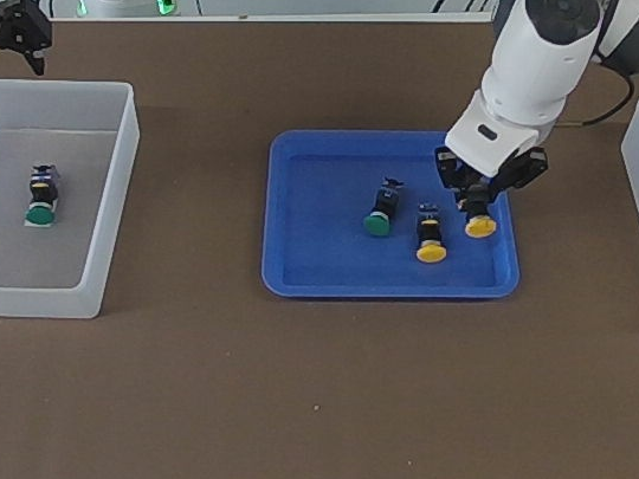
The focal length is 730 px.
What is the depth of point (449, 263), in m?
0.974
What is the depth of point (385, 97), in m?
1.148
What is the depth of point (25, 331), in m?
0.908
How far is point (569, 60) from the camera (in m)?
0.660
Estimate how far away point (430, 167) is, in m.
1.071
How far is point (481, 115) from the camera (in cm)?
75.6
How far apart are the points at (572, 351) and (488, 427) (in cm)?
14.9
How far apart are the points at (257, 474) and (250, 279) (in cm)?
24.3
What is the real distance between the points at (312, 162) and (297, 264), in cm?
17.0
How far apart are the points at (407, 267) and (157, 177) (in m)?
0.381
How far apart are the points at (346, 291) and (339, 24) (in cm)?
50.8
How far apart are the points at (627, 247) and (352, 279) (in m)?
0.380
